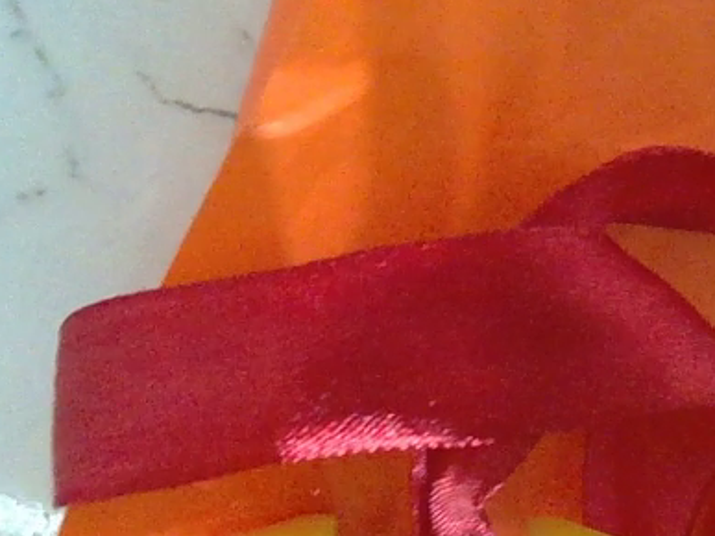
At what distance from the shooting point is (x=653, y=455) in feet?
0.317

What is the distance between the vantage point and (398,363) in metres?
0.073

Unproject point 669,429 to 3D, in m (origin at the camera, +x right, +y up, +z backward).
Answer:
(0.044, -0.023, -0.096)

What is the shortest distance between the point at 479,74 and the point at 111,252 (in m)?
0.057

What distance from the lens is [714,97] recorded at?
8.9 centimetres

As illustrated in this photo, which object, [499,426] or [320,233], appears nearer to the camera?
[499,426]

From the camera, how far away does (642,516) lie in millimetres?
97

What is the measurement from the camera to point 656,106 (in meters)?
0.089

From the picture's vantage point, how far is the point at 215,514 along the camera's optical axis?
93 millimetres

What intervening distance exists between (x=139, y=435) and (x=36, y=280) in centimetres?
4.0

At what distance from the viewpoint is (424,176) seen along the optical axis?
9.0 cm

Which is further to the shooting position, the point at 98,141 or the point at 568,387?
the point at 98,141

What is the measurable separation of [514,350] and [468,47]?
0.038 metres

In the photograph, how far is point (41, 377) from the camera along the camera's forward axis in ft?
0.356

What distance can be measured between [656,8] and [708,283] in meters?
0.036

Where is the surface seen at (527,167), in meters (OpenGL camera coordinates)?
(0.021, 0.013, -0.090)

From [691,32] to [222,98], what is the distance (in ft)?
0.203

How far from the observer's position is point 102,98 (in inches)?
4.01

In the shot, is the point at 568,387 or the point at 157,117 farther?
the point at 157,117

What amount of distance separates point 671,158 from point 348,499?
0.058 m

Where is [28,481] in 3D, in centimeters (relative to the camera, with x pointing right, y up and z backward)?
(-5.0, -3.2, -11.1)
